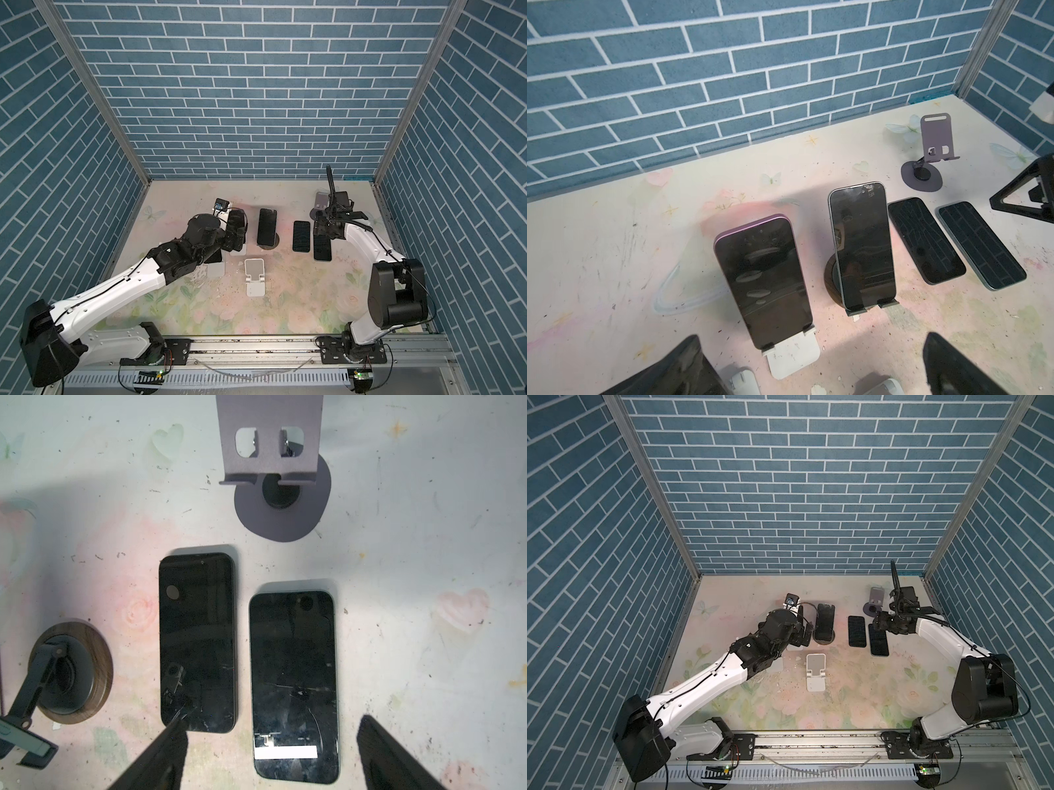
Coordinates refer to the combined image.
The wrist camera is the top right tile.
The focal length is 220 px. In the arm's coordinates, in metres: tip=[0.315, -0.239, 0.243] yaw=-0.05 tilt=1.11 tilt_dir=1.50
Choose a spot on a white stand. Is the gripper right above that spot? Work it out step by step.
White stand: at (796, 355)
Spot straight below the gripper: (804, 370)
Offset right in the image ≈ -0.011 m
Offset up in the image ≈ 0.014 m
Image right, in the arm's axes = (cos(yaw), sin(yaw)) = (cos(-0.05), sin(-0.05)) = (0.999, -0.050)
Image up, in the arm's axes = (-sin(yaw), cos(yaw)) = (0.050, 0.999)
Move = offset right * image right + offset up * image up = -0.011 * (0.999, -0.050) + 0.014 * (0.050, 0.999) = (-0.010, 0.015) m
Goal = tip + move = (0.315, -0.239) + (-0.010, 0.015) = (0.305, -0.224) m
Length of the move = sqrt((-0.010)^2 + 0.015^2) = 0.018 m
Lined up (within 0.02 m)? 0.018 < 0.02, so yes
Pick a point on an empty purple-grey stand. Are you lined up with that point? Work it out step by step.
Empty purple-grey stand: at (933, 140)
Spot straight below the gripper: (804, 370)
Offset right in the image ≈ 0.228 m
Offset up in the image ≈ 0.318 m
Image right, in the arm's axes = (cos(yaw), sin(yaw)) = (cos(-0.05), sin(-0.05)) = (0.999, -0.050)
Image up, in the arm's axes = (-sin(yaw), cos(yaw)) = (0.050, 0.999)
Move = offset right * image right + offset up * image up = 0.228 * (0.999, -0.050) + 0.318 * (0.050, 0.999) = (0.244, 0.306) m
Goal = tip + move = (0.315, -0.239) + (0.244, 0.306) = (0.559, 0.067) m
Length of the move = sqrt(0.244^2 + 0.306^2) = 0.391 m
Lined up (within 0.02 m)? 0.391 >= 0.02, so no
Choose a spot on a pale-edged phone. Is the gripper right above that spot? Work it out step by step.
Pale-edged phone: at (862, 247)
Spot straight below the gripper: (804, 370)
Offset right in the image ≈ 0.068 m
Offset up in the image ≈ 0.111 m
Image right, in the arm's axes = (cos(yaw), sin(yaw)) = (cos(-0.05), sin(-0.05)) = (0.999, -0.050)
Image up, in the arm's axes = (-sin(yaw), cos(yaw)) = (0.050, 0.999)
Move = offset right * image right + offset up * image up = 0.068 * (0.999, -0.050) + 0.111 * (0.050, 0.999) = (0.073, 0.107) m
Goal = tip + move = (0.315, -0.239) + (0.073, 0.107) = (0.388, -0.132) m
Length of the move = sqrt(0.073^2 + 0.107^2) = 0.130 m
Lined up (within 0.02 m)? 0.130 >= 0.02, so no
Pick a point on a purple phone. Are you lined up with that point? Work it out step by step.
Purple phone: at (764, 282)
Spot straight below the gripper: (804, 370)
Offset right in the image ≈ -0.042 m
Offset up in the image ≈ 0.061 m
Image right, in the arm's axes = (cos(yaw), sin(yaw)) = (cos(-0.05), sin(-0.05)) = (0.999, -0.050)
Image up, in the arm's axes = (-sin(yaw), cos(yaw)) = (0.050, 0.999)
Move = offset right * image right + offset up * image up = -0.042 * (0.999, -0.050) + 0.061 * (0.050, 0.999) = (-0.039, 0.063) m
Goal = tip + move = (0.315, -0.239) + (-0.039, 0.063) = (0.276, -0.176) m
Length of the move = sqrt((-0.039)^2 + 0.063^2) = 0.074 m
Lined up (within 0.02 m)? 0.074 >= 0.02, so no
